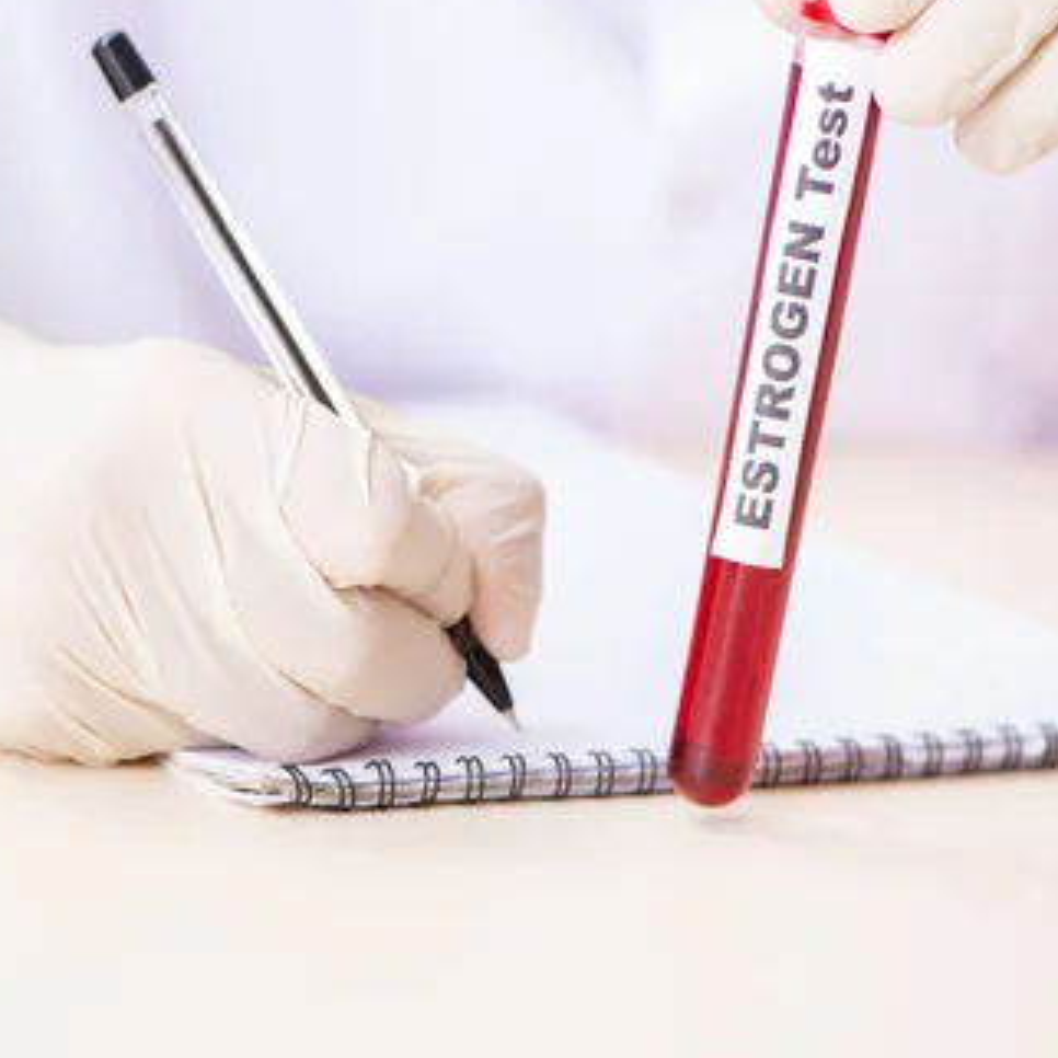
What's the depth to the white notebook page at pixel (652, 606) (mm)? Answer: 714 millimetres
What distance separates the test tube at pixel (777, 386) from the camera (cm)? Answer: 60.0 centimetres
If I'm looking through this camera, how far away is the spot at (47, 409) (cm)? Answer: 65.3 centimetres
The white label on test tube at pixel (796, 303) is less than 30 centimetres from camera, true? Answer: no
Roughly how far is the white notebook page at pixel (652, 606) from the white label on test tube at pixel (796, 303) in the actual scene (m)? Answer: 0.130 metres
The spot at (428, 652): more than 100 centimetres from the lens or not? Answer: no
